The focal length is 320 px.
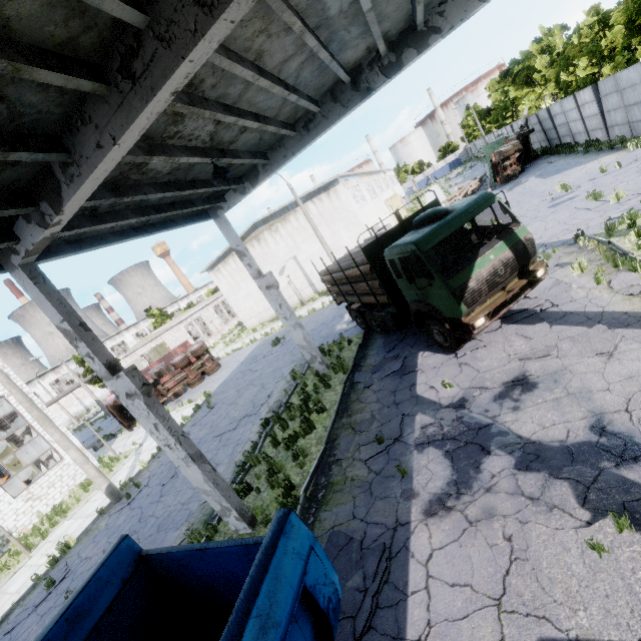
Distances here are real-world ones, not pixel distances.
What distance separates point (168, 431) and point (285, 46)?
27.3 ft

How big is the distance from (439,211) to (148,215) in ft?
25.3

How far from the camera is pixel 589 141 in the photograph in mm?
22531

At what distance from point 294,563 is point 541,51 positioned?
5058cm

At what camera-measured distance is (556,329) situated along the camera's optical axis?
807 cm

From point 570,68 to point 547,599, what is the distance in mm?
35949

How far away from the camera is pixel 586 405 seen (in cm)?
583

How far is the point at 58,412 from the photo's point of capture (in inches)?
2136

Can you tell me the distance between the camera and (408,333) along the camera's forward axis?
12.7m

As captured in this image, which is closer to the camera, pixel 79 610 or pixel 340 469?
pixel 79 610

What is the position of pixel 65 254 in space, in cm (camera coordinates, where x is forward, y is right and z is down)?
(738, -587, -151)

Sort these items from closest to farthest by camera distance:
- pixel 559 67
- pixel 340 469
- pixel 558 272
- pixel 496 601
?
pixel 496 601 → pixel 340 469 → pixel 558 272 → pixel 559 67

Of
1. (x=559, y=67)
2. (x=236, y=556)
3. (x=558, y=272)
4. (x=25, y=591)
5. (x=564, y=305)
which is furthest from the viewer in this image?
(x=559, y=67)

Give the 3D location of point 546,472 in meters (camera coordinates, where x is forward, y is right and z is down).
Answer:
(5.20, 3.66, 2.46)

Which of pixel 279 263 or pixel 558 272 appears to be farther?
pixel 279 263

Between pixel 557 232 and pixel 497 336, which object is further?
pixel 557 232

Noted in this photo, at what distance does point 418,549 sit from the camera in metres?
5.25

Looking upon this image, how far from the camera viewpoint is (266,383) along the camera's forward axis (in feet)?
55.6

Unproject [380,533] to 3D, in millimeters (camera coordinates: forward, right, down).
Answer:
(5875, 1092, 3901)

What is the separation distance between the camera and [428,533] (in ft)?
17.7

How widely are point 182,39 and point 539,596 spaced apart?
791 centimetres

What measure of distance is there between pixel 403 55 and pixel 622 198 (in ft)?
34.5

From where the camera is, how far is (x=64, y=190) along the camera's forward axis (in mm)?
5062
